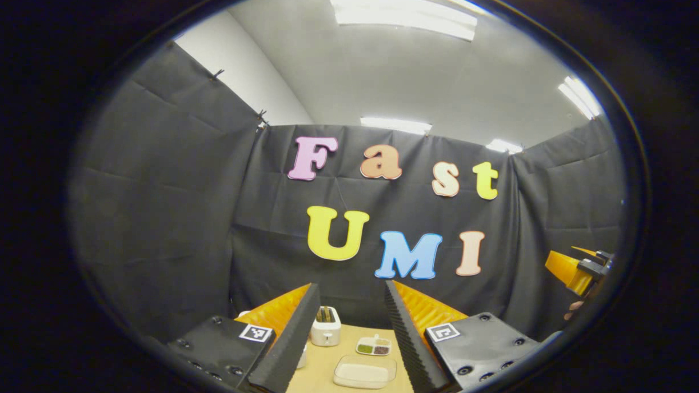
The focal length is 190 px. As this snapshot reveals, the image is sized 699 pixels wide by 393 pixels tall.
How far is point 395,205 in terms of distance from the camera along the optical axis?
1.079 metres

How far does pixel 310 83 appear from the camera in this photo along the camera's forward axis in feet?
7.786

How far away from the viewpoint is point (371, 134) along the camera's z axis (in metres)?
1.240

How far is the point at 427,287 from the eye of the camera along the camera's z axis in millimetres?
902

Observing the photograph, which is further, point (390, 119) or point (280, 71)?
point (390, 119)

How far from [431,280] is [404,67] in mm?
2614

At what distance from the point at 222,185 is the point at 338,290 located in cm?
110.4

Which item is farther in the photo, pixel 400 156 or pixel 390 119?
pixel 390 119

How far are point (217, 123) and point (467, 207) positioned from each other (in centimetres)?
176.7

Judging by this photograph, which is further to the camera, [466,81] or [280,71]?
[280,71]

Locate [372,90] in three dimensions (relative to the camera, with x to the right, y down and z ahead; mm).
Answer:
(353, -1869, 2369)

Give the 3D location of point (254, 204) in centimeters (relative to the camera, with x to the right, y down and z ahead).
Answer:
(-68.3, 6.4, 118.7)

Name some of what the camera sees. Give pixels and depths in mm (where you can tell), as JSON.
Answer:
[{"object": "wooden table", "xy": [317, 387]}, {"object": "white boxy holder", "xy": [325, 325], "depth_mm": 641}]

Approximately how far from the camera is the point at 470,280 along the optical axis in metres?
0.855

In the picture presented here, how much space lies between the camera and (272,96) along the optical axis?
211.5 centimetres

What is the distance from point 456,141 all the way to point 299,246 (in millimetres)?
1367

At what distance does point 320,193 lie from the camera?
3.831 ft

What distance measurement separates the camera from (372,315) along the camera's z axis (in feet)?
3.047
